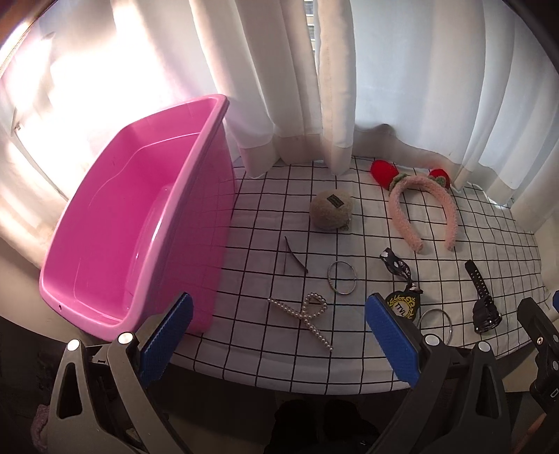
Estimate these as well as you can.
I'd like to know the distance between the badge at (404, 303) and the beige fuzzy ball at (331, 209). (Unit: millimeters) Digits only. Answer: 177
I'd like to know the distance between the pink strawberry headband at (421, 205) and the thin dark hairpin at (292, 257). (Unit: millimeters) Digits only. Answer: 272
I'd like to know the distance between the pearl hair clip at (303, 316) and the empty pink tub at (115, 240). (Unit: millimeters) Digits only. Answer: 353
